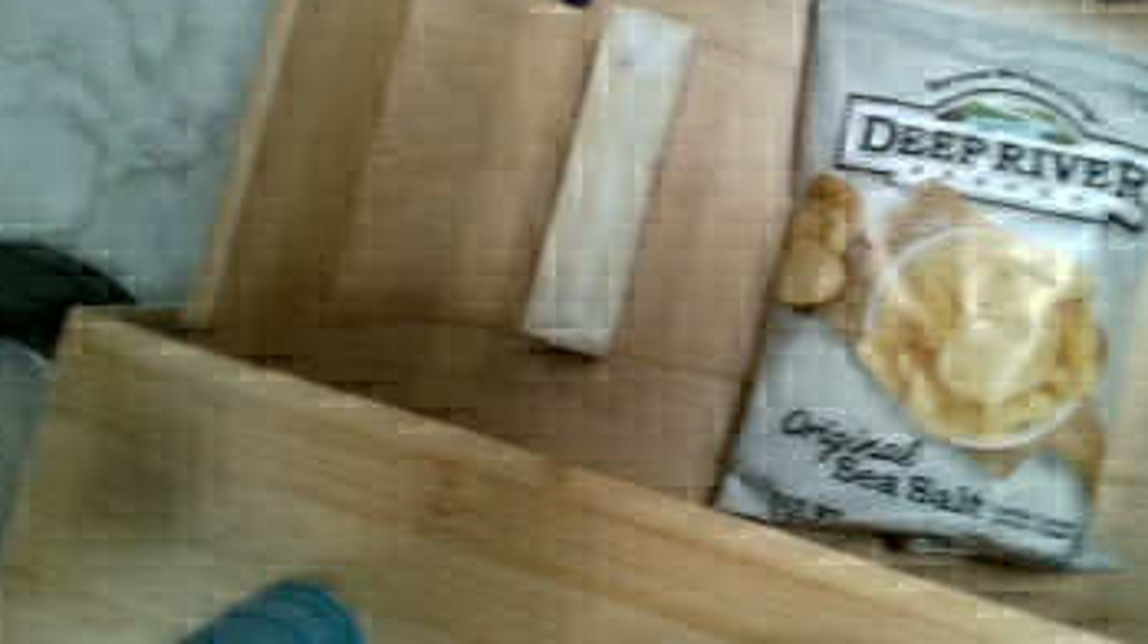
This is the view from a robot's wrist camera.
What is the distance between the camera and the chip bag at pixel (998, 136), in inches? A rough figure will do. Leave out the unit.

13

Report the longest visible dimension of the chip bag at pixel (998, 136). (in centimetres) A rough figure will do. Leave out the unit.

17

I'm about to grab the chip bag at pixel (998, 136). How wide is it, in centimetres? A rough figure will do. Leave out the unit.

11

